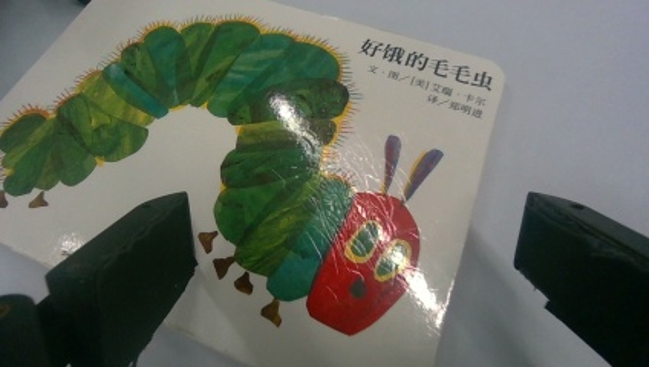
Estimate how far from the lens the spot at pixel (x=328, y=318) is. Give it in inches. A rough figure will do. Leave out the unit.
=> 4
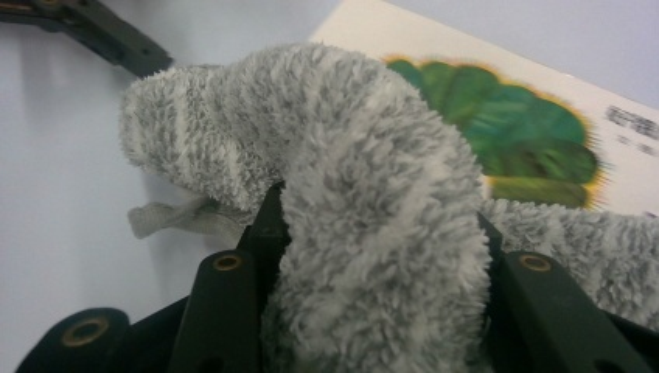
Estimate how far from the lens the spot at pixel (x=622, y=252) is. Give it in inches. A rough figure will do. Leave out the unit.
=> 3
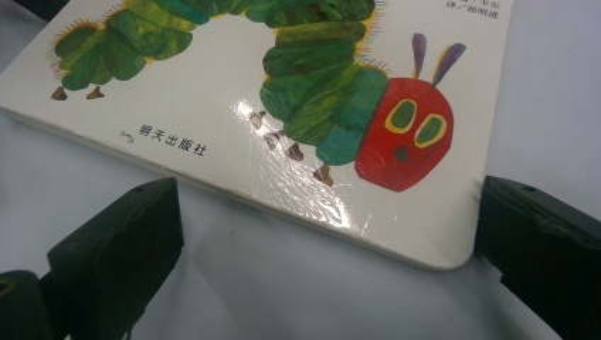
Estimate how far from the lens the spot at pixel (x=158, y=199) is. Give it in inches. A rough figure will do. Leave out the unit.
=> 3
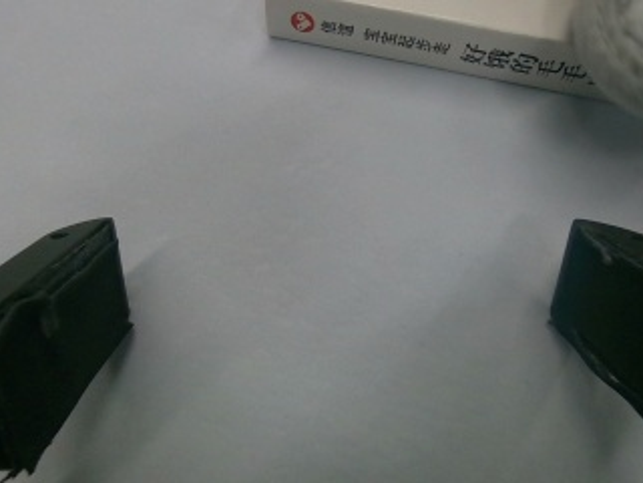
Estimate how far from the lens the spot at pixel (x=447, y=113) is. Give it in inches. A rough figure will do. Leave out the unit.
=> 5
